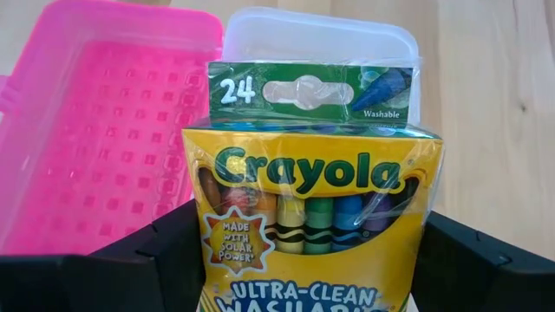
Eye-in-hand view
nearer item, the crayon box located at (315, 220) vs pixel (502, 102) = The crayon box located at (315, 220)
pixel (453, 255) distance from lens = 2.8 inches
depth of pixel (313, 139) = 3.0 inches
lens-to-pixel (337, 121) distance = 3.5 inches
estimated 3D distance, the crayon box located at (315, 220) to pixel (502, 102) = 9.0 inches
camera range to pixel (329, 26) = 7.7 inches
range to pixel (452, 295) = 2.8 inches
